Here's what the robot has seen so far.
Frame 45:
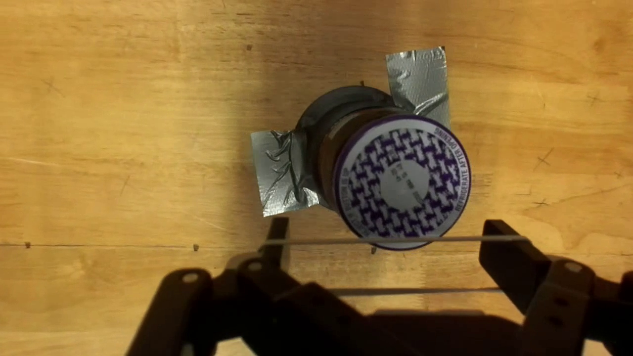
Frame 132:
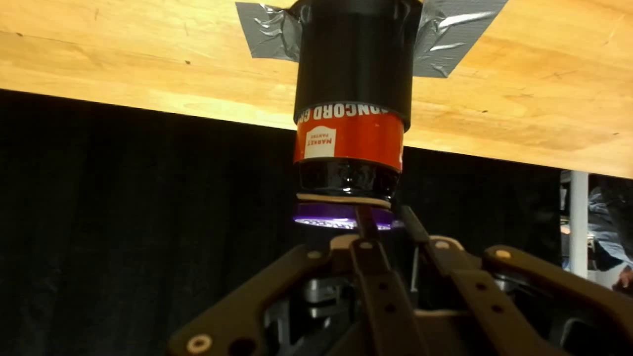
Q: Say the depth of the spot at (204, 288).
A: 25.5 inches
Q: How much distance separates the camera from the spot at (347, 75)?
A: 8.0 inches
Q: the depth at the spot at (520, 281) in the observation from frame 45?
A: 5.2 inches
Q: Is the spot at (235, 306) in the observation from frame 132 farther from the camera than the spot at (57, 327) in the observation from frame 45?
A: no
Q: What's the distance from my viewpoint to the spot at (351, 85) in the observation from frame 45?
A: 11.4 inches
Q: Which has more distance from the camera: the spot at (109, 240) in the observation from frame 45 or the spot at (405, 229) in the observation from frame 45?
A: the spot at (109, 240) in the observation from frame 45
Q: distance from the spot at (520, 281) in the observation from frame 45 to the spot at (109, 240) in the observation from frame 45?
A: 11.7 inches
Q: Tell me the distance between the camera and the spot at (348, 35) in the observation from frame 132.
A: 8.2 inches
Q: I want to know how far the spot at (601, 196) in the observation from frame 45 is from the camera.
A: 12.8 inches
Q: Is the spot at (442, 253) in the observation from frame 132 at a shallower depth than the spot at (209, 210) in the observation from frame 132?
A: yes
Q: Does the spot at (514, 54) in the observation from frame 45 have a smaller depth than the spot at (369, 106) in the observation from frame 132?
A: no
